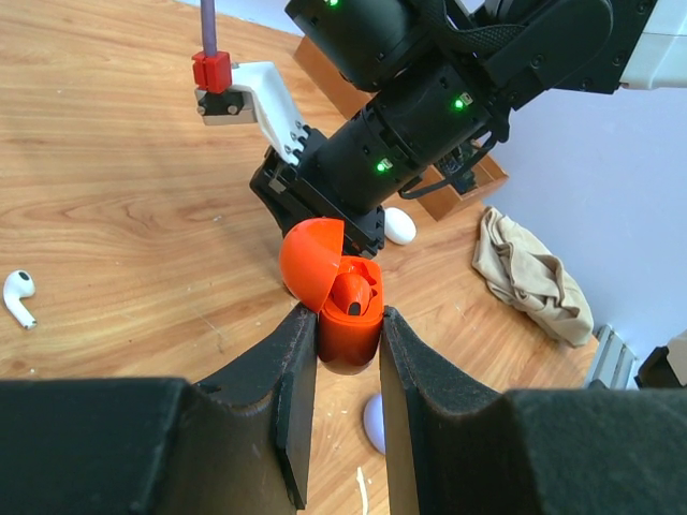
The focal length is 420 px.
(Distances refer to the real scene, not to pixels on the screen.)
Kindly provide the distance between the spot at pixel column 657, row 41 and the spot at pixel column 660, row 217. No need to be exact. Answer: roughly 59 cm
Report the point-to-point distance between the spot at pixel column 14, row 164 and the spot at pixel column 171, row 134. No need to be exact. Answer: roughly 13 cm
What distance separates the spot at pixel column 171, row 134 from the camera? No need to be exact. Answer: roughly 39 cm
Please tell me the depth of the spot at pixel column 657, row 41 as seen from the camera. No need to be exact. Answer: roughly 20 cm
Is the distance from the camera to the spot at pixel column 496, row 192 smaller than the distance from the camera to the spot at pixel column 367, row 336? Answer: no
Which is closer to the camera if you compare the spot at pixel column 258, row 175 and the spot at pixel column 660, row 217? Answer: the spot at pixel column 258, row 175
